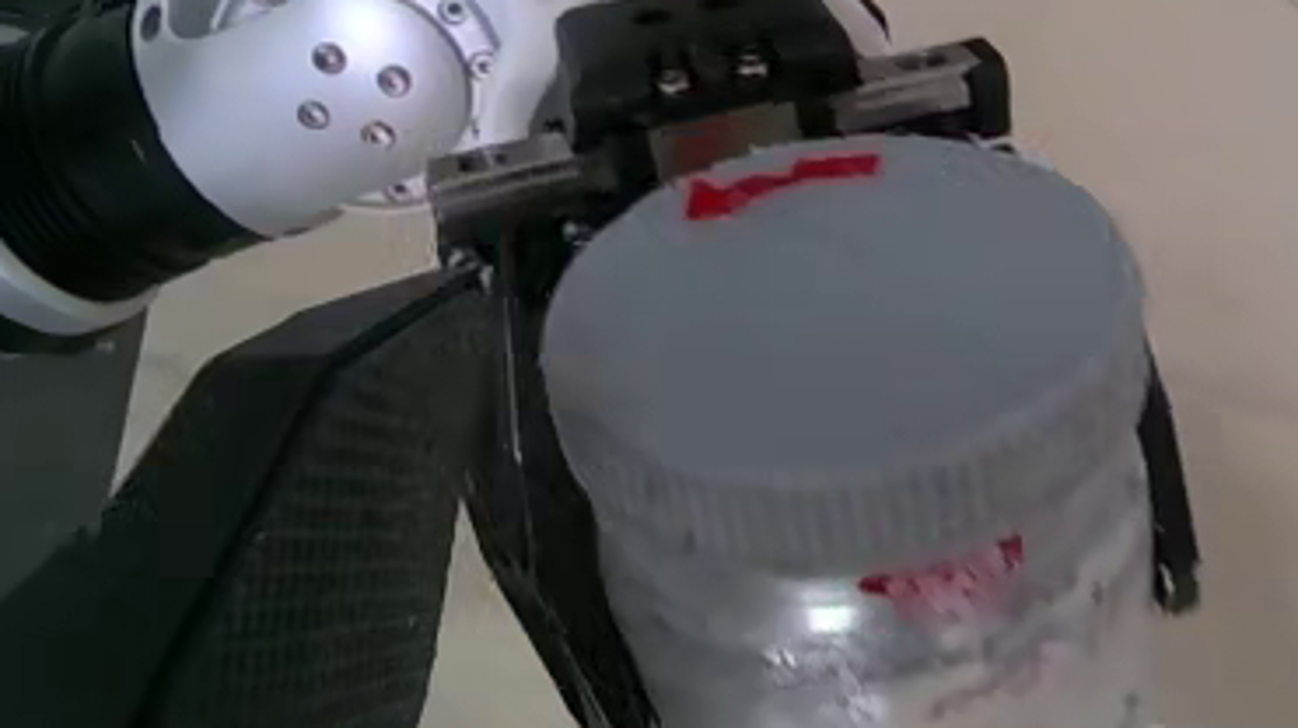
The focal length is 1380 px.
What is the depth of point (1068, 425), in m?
0.09
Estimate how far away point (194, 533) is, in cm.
6.3
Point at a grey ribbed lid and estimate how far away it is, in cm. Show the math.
Location: (827, 362)
Edges: (550, 390), (1141, 324)
Apparent size = sqrt((1141 - 550)^2 + (390 - 324)^2) = 595 px
Real size ≈ 4.0 cm
Depth = focal length * real size / apparent size = 1380 * 4.0 / 595 = 9.3 cm
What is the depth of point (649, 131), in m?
0.17
